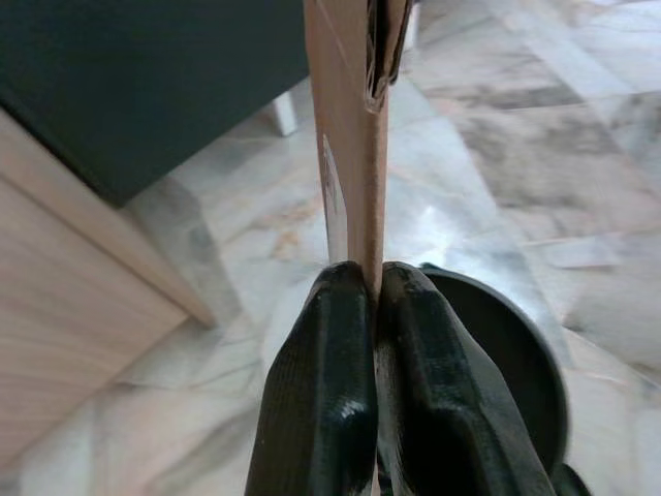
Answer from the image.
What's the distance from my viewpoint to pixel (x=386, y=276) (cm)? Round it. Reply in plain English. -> 8 cm, roughly.
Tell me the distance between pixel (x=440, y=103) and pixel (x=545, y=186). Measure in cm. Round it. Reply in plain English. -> Just about 31 cm.
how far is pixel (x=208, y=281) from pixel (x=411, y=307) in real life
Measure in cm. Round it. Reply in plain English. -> I'd say 83 cm.
